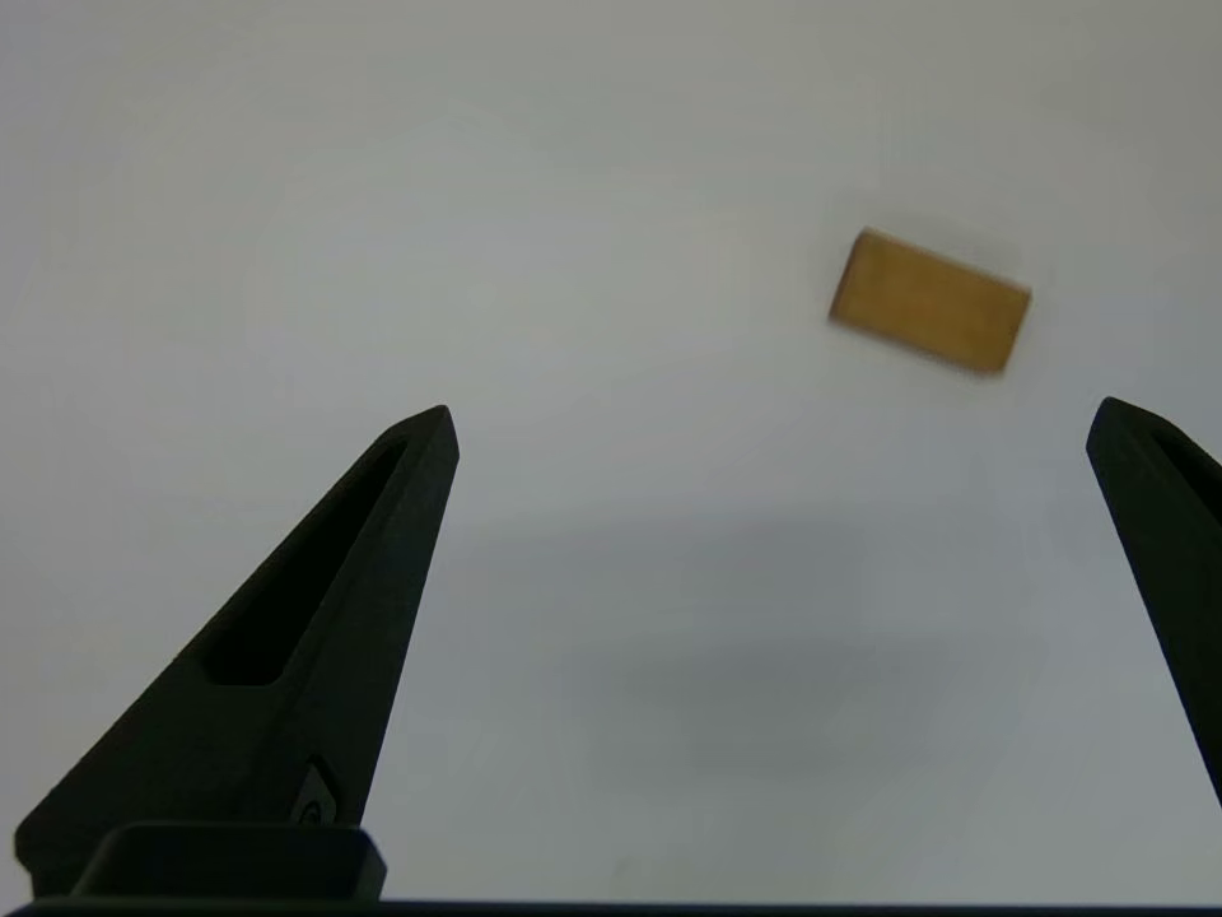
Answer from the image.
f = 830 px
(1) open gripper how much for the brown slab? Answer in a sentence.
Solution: For the brown slab, the width is 3.6 cm.
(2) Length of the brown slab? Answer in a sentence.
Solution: The maximum extent of the brown slab is roughly 6.8 cm.
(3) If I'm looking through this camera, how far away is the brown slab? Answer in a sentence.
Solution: The distance between the lens and the brown slab is 30.2 cm.
